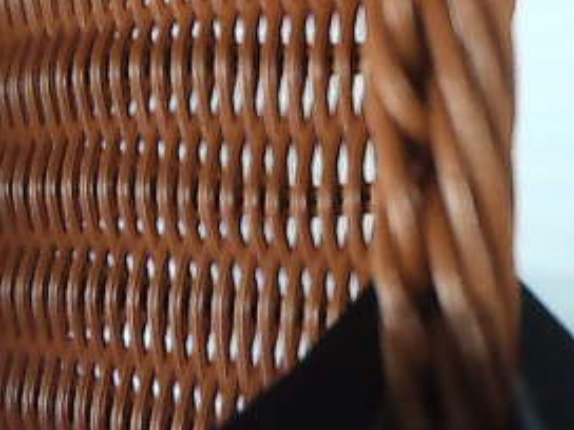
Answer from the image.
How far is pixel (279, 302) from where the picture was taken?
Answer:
185 millimetres
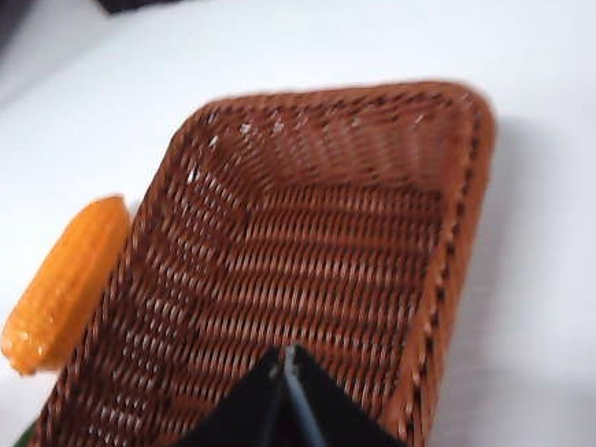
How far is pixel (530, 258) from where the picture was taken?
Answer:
315 millimetres
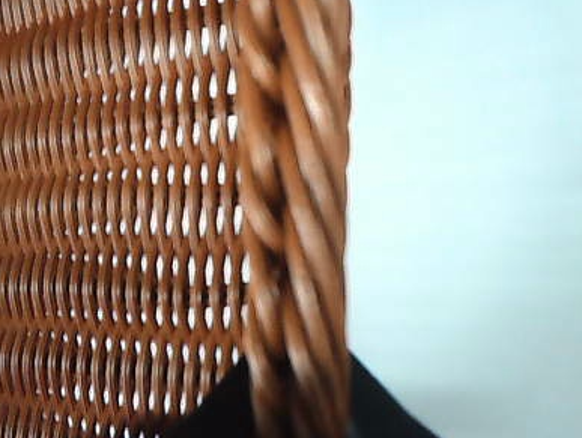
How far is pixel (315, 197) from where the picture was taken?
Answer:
92 millimetres
